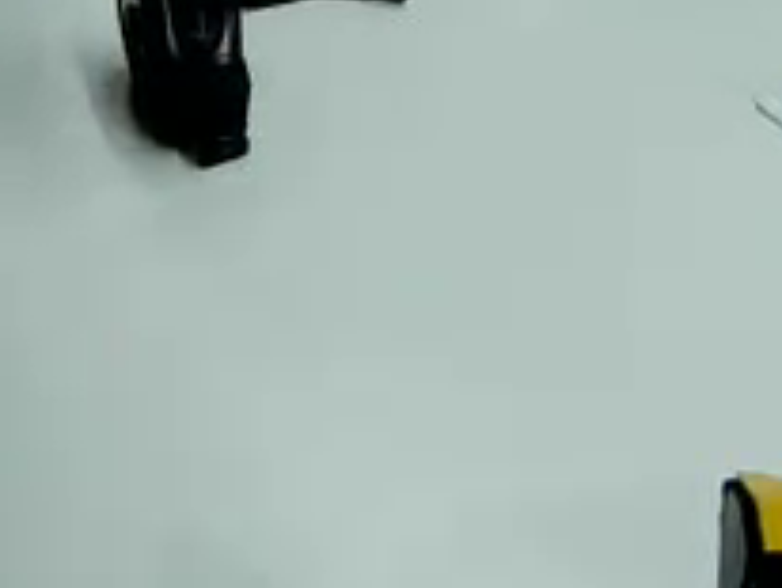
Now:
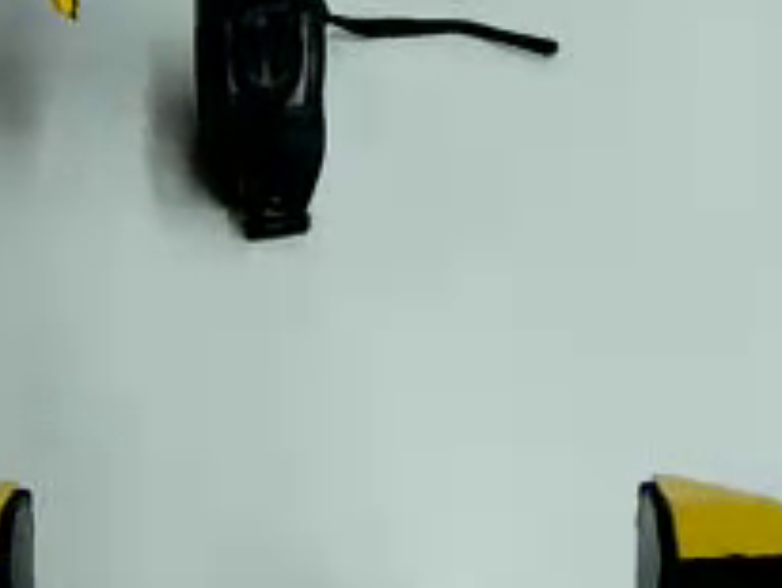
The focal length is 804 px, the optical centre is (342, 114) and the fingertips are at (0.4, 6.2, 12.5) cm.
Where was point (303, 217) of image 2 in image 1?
[245, 140]
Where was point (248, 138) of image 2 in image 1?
[191, 86]
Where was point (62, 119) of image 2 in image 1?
[14, 111]
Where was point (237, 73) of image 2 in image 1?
[176, 33]
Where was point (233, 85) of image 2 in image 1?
[173, 43]
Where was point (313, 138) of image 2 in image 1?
[240, 79]
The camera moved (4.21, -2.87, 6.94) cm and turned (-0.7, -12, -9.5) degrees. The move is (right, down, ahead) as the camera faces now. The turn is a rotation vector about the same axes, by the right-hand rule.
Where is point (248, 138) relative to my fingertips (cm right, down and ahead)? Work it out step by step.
Match in image 1: (191, 86)
Lens distortion: small
Corrected for the turn = (191, 86) rotated by (0.7, 12, 9.5) degrees = (368, 66)
Parallax in x = 368 - 248 = 120 px
Pixels from centre = 368 - 342 = 26 px
Depth = (focal length · move right - pixels from centre · move ahead) / parallax = (804 · 4.21 - 26 · 6.94) / 120 = (3384.84 - 180.44) / 120 = 3204.4 / 120 = 26.7 cm
Right of the camera = (x - centre x) · depth / focal length = (248 - 342) · 26.7 / 804 = -3.1 cm
Down from the camera = (y - centre y) · depth / focal length = (138 - 114) · 26.7 / 804 = 0.8 cm
Offset = (right, down, depth) - fingertips = (-3.1, 0.8, 26.7) - (0.4, 6.2, 12.5) = (-3.5, -5.4, 14.2) cm
Would the fingertips close on that exact spot? no
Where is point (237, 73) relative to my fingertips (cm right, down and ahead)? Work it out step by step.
Match in image 1: (176, 33)
Lens distortion: small
Corrected for the turn = (176, 33) rotated by (0.7, 12, 9.5) degrees = (362, 13)
Parallax in x = 362 - 237 = 125 px
Pixels from centre = 362 - 342 = 20 px
Depth = (focal length · move right - pixels from centre · move ahead) / parallax = (804 · 4.21 - 20 · 6.94) / 125 = (3384.84 - 138.8) / 125 = 3246.04 / 125 = 26.0 cm
Right of the camera = (x - centre x) · depth / focal length = (237 - 342) · 26.0 / 804 = -3.4 cm
Down from the camera = (y - centre y) · depth / focal length = (73 - 114) · 26.0 / 804 = -1.3 cm
Offset = (right, down, depth) - fingertips = (-3.4, -1.3, 26.0) - (0.4, 6.2, 12.5) = (-3.8, -7.5, 13.5) cm
Would the fingertips close on that exact spot? no
